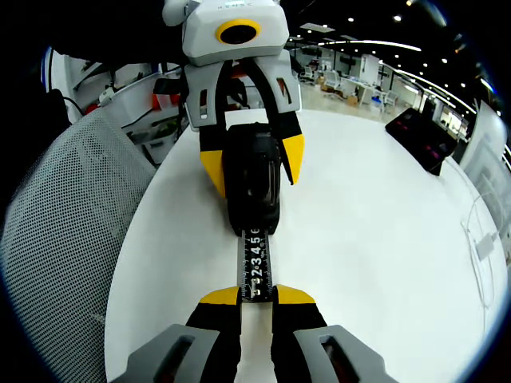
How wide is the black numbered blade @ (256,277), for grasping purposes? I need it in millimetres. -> 22
